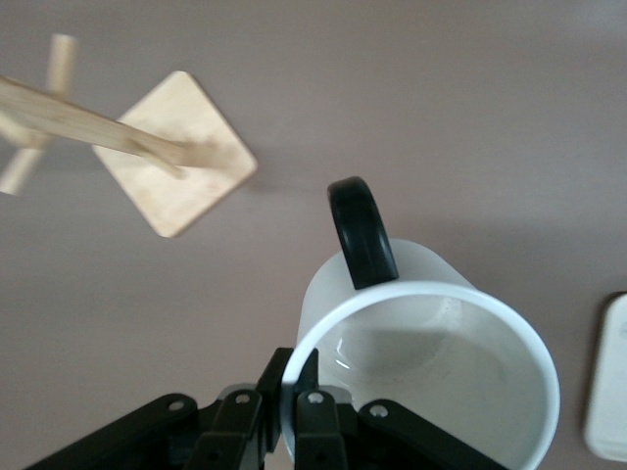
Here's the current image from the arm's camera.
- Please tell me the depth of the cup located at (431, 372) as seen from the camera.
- Maybe 19.4 centimeters.
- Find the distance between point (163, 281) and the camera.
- Estimated at 51.8 centimeters.
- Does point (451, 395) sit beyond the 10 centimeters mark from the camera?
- yes
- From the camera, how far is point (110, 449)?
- That's 9.3 centimeters.
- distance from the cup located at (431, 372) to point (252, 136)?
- I get 39.0 centimeters.
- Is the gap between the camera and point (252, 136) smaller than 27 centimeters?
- no
